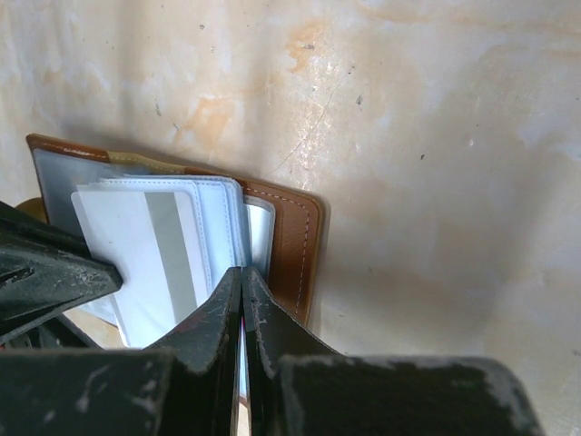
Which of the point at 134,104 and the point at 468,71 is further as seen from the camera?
the point at 134,104

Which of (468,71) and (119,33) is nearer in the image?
(468,71)

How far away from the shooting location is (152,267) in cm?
16.6

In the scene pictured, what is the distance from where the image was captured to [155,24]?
143 mm

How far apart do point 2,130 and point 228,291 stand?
24.2 cm

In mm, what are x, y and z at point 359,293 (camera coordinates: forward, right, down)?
(129, 22, 24)

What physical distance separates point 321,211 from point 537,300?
0.061 m

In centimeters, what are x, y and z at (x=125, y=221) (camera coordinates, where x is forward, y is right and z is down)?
(15.9, -6.9, 0.1)

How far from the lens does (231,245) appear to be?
5.74 inches

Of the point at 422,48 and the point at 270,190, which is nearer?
the point at 422,48

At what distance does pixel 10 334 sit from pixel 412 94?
7.53 inches

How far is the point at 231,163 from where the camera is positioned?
0.469 feet

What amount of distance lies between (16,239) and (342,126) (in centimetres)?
14.1

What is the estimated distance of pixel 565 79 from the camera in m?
0.085

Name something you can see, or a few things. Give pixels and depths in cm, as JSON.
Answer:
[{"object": "whitish credit card", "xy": [142, 254], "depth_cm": 16.4}]

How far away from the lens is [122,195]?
154 mm

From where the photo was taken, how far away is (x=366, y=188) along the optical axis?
116 mm

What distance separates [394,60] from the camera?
10.2cm
